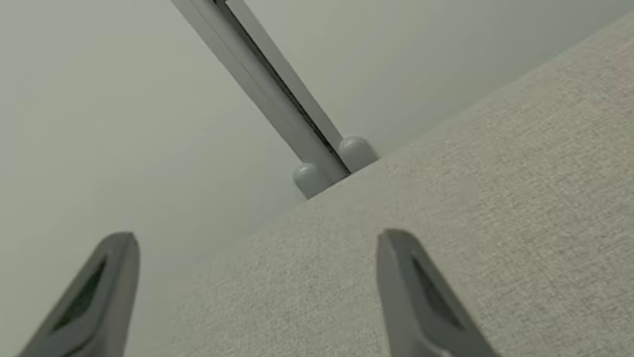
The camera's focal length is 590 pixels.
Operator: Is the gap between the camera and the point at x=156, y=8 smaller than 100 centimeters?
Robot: Yes
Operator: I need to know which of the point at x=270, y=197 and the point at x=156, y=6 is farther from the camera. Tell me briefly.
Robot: It's the point at x=270, y=197.
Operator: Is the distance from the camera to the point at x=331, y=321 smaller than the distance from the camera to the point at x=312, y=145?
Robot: Yes
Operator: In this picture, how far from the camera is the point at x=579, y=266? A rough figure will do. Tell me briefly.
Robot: Estimated at 24 centimeters.
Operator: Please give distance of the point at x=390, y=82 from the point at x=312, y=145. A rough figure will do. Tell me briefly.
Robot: roughly 13 centimeters
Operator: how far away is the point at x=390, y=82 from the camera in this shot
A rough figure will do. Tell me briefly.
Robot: I'd estimate 72 centimeters.
